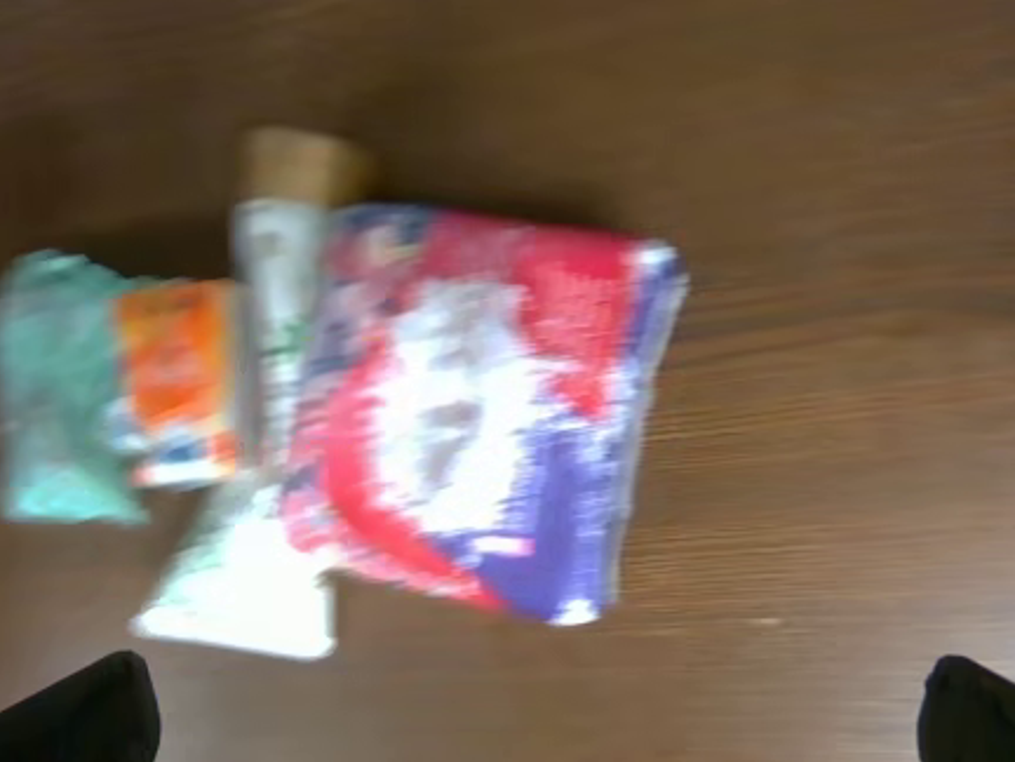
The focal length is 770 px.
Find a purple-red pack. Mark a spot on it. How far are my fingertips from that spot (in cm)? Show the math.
Where the fingertips would meet: at (527, 698), depth: about 9.5 cm
Purple-red pack: at (496, 318), depth: about 25.2 cm
Ahead = object depth - fingertip depth = 25.2 - 9.5 = 15.7 cm
Right of the fingertips: about -1.0 cm
Down from the fingertips: about -6.8 cm
Distance = sqrt(ahead^2 + right^2 + down^2) = sqrt(15.7^2 + (-1.0)^2 + (-6.8)^2) = 17.1 cm
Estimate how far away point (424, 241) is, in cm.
26.5
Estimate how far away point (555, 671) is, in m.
0.31
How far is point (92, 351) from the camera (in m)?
0.32
